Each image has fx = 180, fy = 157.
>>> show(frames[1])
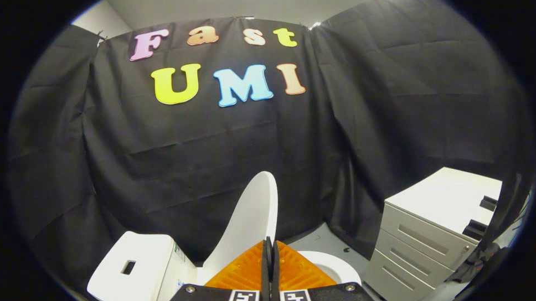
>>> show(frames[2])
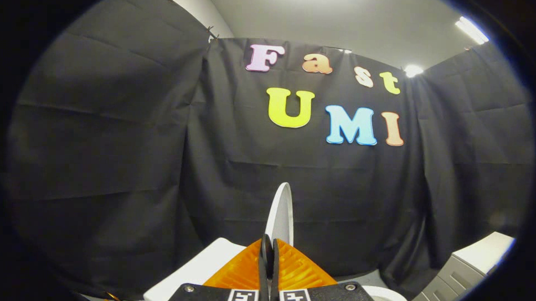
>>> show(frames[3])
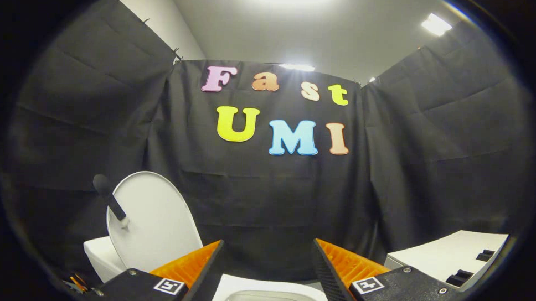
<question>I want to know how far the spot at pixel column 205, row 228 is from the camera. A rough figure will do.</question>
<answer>1.00 meters</answer>
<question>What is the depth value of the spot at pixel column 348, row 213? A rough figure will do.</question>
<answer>1.15 meters</answer>
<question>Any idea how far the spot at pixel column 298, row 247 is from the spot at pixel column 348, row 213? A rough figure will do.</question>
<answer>0.46 meters</answer>
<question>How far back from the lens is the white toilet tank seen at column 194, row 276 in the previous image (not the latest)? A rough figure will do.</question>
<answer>0.25 meters</answer>
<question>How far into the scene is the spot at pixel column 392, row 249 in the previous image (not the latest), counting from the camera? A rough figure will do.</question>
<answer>0.92 meters</answer>
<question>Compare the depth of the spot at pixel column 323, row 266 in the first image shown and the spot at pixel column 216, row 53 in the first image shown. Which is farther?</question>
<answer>the spot at pixel column 216, row 53 in the first image shown</answer>
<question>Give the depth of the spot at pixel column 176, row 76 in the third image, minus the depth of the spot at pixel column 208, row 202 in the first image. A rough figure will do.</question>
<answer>0.40 meters</answer>
